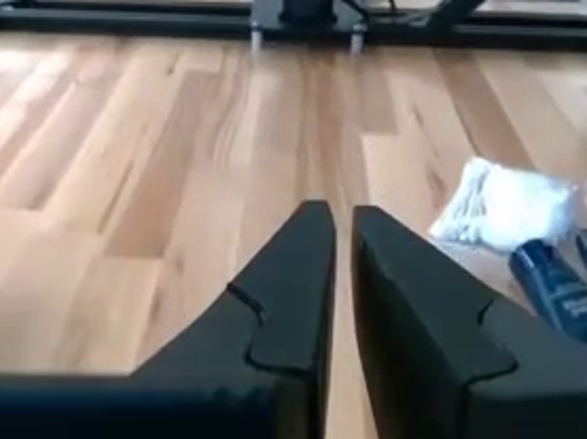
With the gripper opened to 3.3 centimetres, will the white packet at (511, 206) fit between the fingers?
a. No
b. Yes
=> a
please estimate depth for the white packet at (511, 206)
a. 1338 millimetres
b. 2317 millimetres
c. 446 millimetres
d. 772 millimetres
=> c
